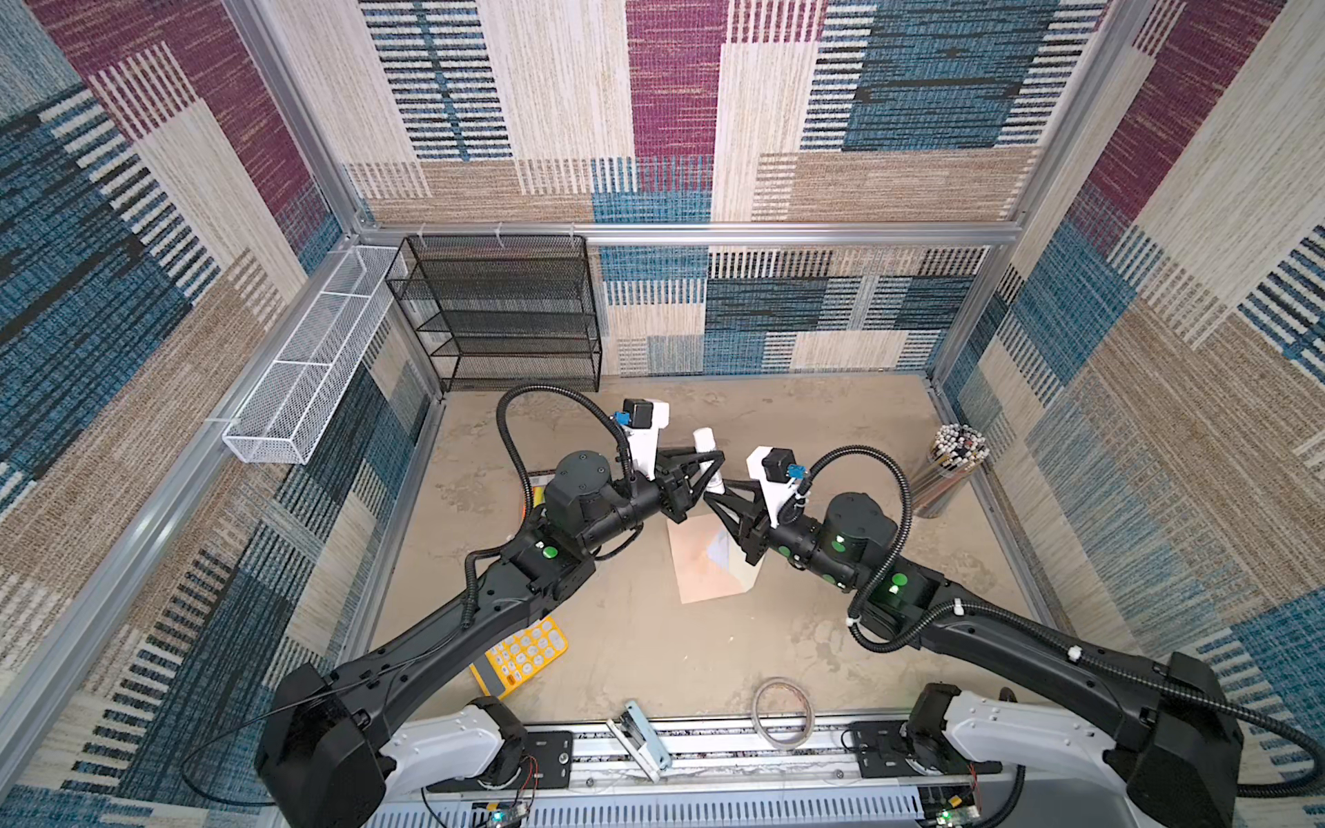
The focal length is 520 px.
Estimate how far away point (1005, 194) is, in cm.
93.0
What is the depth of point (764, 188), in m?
0.917
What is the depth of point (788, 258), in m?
1.036
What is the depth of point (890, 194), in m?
0.928
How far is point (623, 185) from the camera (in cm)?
90.7
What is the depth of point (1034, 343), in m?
0.942
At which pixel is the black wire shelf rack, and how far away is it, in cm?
(493, 309), 111.7 cm
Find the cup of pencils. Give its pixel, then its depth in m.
(957, 450), 0.862 m
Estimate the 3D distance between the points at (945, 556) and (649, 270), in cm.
77.7
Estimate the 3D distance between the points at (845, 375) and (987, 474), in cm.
37.0
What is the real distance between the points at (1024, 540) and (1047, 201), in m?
0.610
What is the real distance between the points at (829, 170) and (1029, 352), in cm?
49.1
